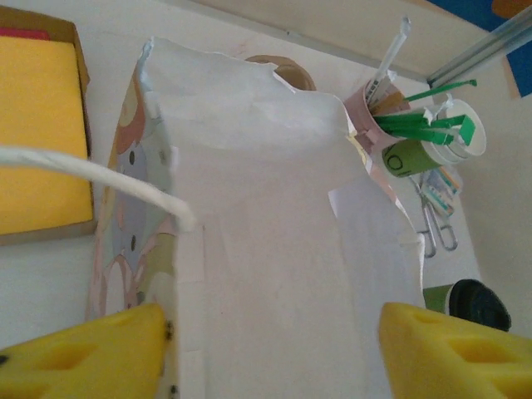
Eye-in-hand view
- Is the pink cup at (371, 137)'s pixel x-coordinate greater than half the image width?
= yes
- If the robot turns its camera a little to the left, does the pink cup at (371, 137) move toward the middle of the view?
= no
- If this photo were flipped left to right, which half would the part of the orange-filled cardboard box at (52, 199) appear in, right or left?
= right
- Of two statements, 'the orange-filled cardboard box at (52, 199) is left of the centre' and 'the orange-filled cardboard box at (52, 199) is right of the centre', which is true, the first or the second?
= the first
